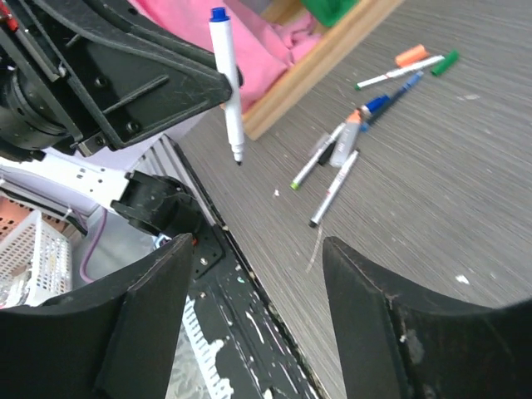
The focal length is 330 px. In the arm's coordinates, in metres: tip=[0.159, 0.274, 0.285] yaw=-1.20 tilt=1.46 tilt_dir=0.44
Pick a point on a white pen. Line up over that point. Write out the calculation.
White pen: pixel (220, 29)
Going straight down, the gripper lands at: (390, 338)
Gap right in the image ~ 0.011 m, ignoring height (the point only appears left of the landing spot because of the viewpoint)
Gap up in the image ~ 0.085 m
Image right, in the arm's axes = (cos(yaw), sin(yaw)) = (cos(-1.20), sin(-1.20)) = (0.362, -0.932)
Image up, in the arm's axes = (-sin(yaw), cos(yaw)) = (0.932, 0.362)
Move = gap right * image right + gap up * image up = 0.011 * (0.362, -0.932) + 0.085 * (0.932, 0.362) = (0.083, 0.021) m
Target = tip + move = (0.159, 0.274) + (0.083, 0.021) = (0.242, 0.295) m
Length of the move = sqrt(0.083**2 + 0.021**2) = 0.086 m
Lined up before the move (within 0.02 m)? 0.086 >= 0.02, so no
